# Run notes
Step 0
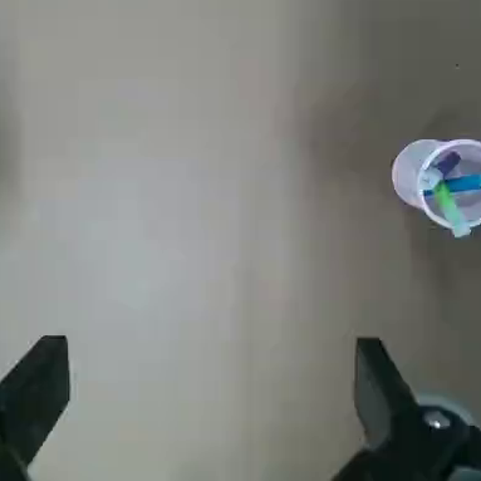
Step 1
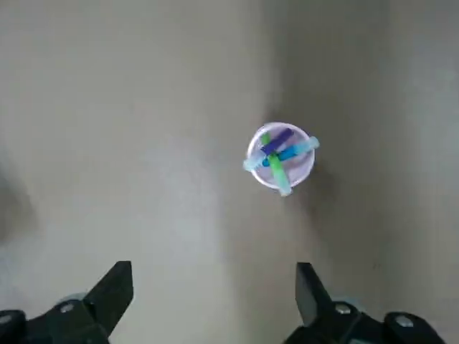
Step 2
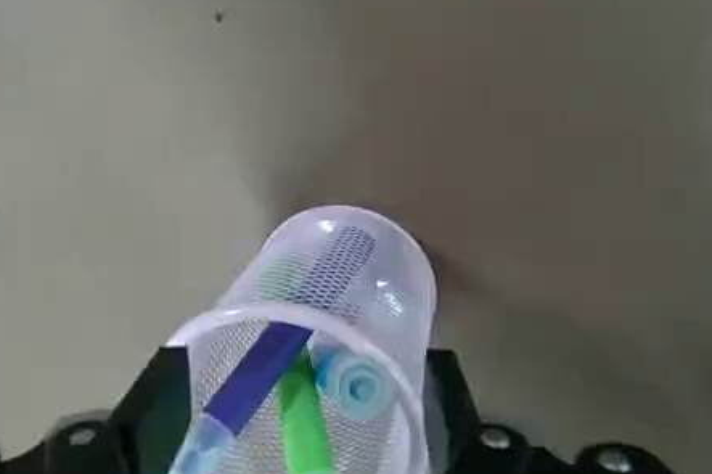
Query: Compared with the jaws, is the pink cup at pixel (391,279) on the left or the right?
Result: right
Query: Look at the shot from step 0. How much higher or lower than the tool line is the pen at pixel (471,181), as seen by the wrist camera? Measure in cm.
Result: 1.2cm up
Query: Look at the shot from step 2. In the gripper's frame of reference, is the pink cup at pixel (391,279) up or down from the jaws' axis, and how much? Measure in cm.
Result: 0.4cm up
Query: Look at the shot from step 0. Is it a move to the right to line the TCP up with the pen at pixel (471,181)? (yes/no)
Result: yes
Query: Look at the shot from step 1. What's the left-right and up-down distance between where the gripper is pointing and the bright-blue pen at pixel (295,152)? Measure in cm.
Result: 9.3cm right, 5.4cm up
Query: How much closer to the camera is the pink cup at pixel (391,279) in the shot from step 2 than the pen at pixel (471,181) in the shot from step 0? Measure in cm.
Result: 27.8cm
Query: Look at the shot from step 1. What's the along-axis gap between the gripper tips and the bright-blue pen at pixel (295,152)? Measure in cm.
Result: around 23.3cm
